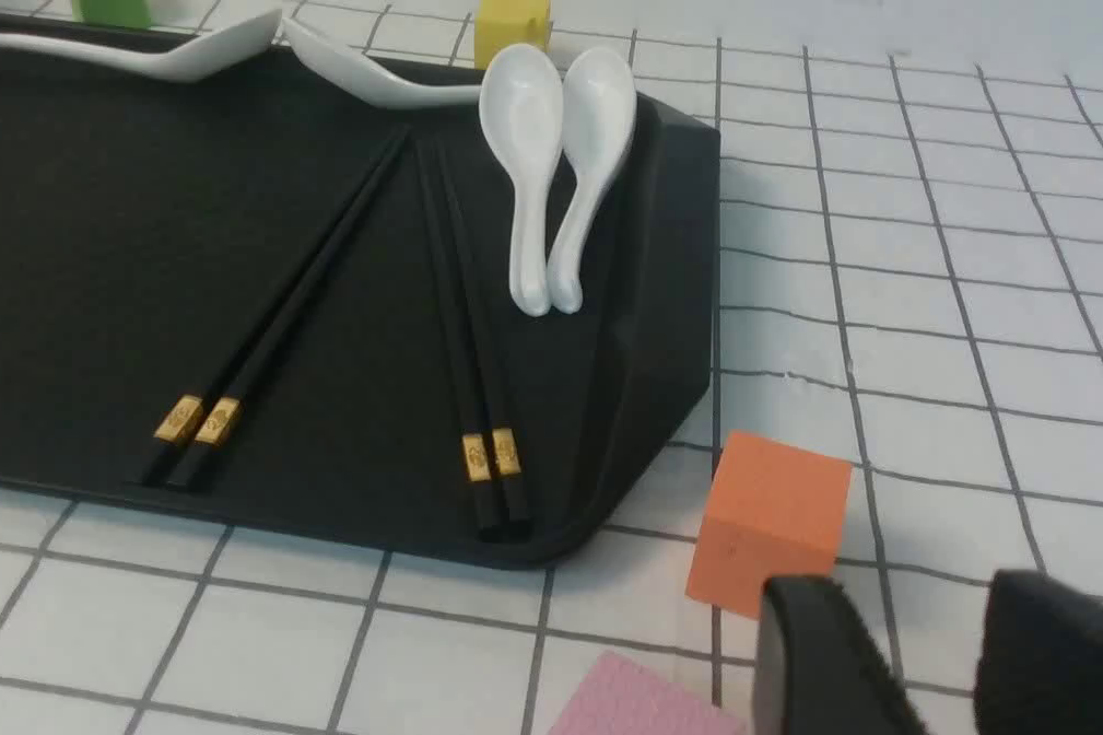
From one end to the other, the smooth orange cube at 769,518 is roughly 4.9 centimetres.
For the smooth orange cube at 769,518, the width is 3.5 centimetres.
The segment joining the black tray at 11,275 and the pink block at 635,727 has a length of 28.6 centimetres.
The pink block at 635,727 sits 22.2 centimetres from the camera.
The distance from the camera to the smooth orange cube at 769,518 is 26.4 centimetres.
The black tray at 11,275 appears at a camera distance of 37.2 centimetres.
